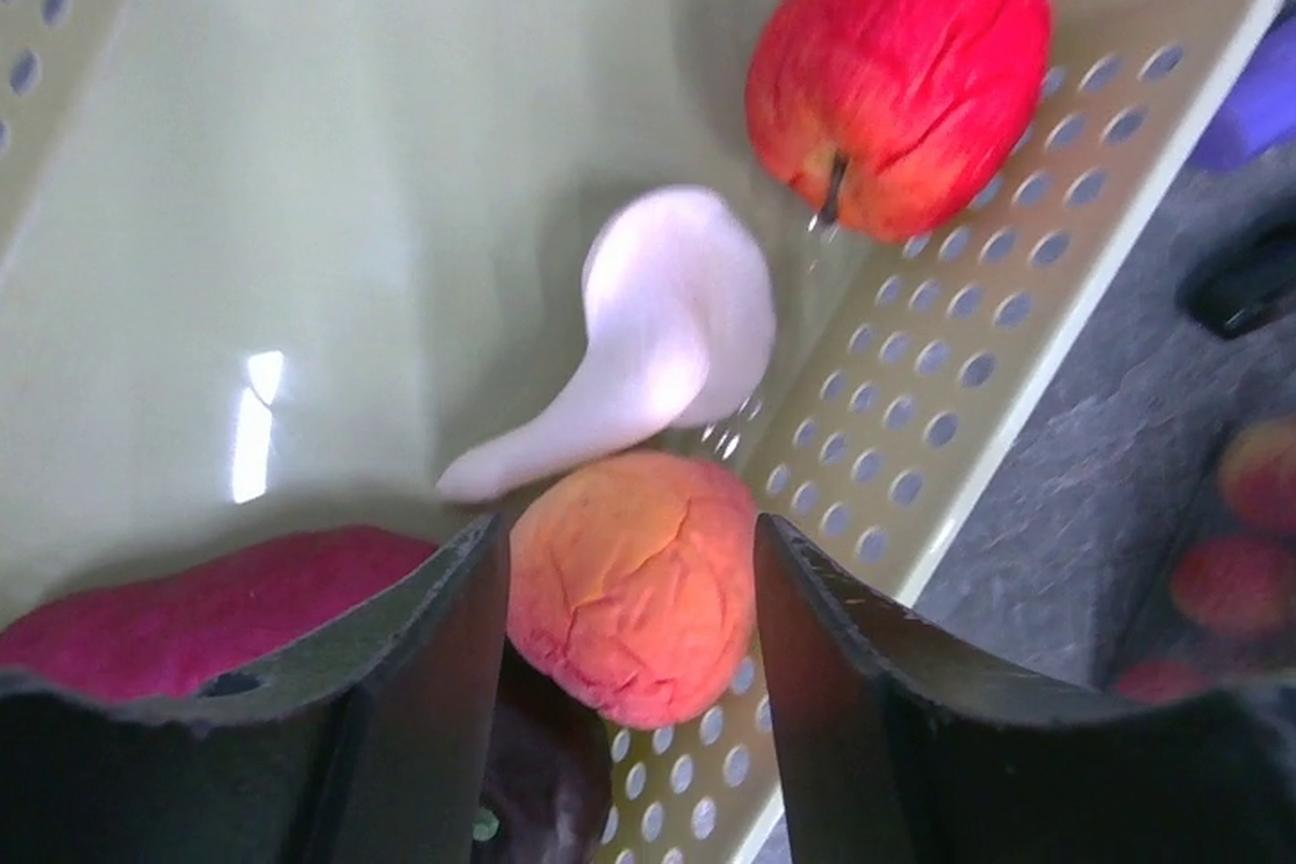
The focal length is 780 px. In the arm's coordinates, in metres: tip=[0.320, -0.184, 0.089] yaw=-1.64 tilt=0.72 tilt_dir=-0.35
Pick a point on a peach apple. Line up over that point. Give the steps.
Peach apple: pixel (632, 580)
Going straight down, the gripper lands at: (613, 506)
Error right in the image ≈ 0.003 m
Error up in the image ≈ -0.016 m
Image right, in the arm's axes = (cos(yaw), sin(yaw)) = (cos(-1.64), sin(-1.64)) = (-0.069, -0.998)
Image up, in the arm's axes = (-sin(yaw), cos(yaw)) = (0.998, -0.069)
Move = error right × image right + error up × image up = 0.003 × (-0.069, -0.998) + (-0.016) × (0.998, -0.069) = (-0.016, -0.002) m
New position = tip + move = (0.320, -0.184) + (-0.016, -0.002) = (0.304, -0.186) m
Length of the move = √((-0.016)² + (-0.002)²) = 0.016 m
Lined up before the move (within 0.02 m)? 0.016 < 0.02, so yes
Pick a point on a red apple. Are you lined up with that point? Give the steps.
Red apple: pixel (893, 99)
Going straight down, the gripper lands at: (613, 506)
Error right in the image ≈ 0.056 m
Error up in the image ≈ 0.082 m
Image right, in the arm's axes = (cos(yaw), sin(yaw)) = (cos(-1.64), sin(-1.64)) = (-0.069, -0.998)
Image up, in the arm's axes = (-sin(yaw), cos(yaw)) = (0.998, -0.069)
Move = error right × image right + error up × image up = 0.056 × (-0.069, -0.998) + 0.082 × (0.998, -0.069) = (0.078, -0.062) m
New position = tip + move = (0.320, -0.184) + (0.078, -0.062) = (0.398, -0.246) m
Length of the move = √(0.078² + (-0.062)²) = 0.100 m
Lined up (within 0.02 m)? 0.100 ≥ 0.02, so no
